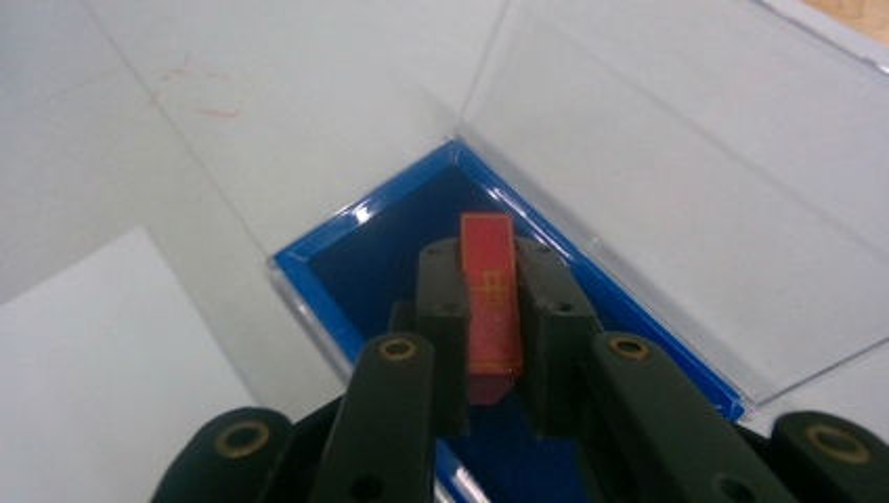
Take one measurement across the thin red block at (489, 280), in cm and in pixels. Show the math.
Physical span ≈ 3.9 cm
Edges: (485, 213), (498, 399)
Span in pixels = sqrt((498 - 485)^2 + (399 - 213)^2) = 186 px
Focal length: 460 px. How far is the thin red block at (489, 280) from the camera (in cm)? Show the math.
Distance from the camera = focal length * physical span / span in pixels = 460 * 3.9 / 186 = 9.6 cm
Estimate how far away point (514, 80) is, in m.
0.217
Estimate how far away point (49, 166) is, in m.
0.191
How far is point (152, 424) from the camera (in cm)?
14.4
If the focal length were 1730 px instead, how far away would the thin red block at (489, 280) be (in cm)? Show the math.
Distance from the camera = focal length * physical span / span in pixels = 1730 * 3.9 / 186 = 36.3 cm
